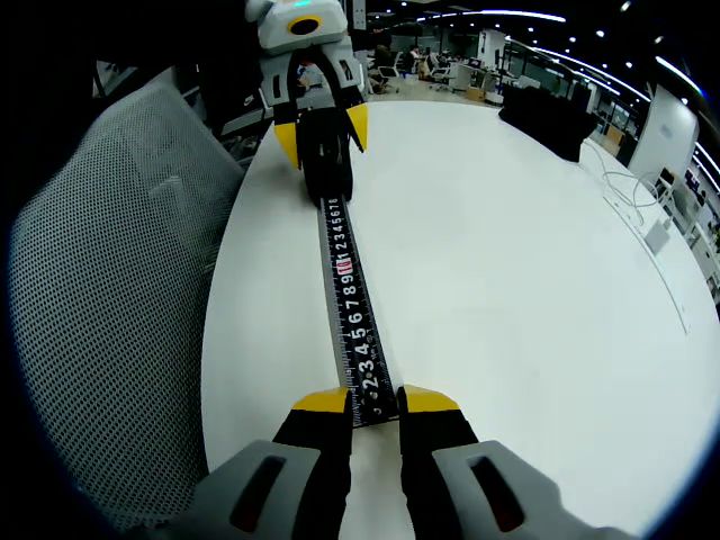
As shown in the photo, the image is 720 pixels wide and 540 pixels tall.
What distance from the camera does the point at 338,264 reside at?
16.9 centimetres

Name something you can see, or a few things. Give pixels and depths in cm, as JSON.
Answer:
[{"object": "blade", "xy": [347, 281], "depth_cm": 15.9}]

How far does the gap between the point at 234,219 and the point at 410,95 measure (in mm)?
3890

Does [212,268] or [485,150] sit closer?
[212,268]

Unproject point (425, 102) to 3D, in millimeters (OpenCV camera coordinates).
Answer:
(145, -446, 481)

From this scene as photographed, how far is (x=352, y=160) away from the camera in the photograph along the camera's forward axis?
279 mm

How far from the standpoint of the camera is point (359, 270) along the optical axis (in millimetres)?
164

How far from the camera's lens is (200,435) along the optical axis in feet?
0.372

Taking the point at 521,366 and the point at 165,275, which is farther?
the point at 165,275

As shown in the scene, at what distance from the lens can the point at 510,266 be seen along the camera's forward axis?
0.175 metres

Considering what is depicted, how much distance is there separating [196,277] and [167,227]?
58 millimetres

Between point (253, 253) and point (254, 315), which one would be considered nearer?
point (254, 315)

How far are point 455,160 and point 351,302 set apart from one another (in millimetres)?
250

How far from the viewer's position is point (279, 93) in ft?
0.527

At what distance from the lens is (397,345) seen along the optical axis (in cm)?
14.3

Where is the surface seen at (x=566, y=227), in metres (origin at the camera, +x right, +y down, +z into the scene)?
(0.230, -0.058, 0.204)

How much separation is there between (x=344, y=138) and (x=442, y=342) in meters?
0.186

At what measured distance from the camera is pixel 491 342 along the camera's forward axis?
13.9 centimetres
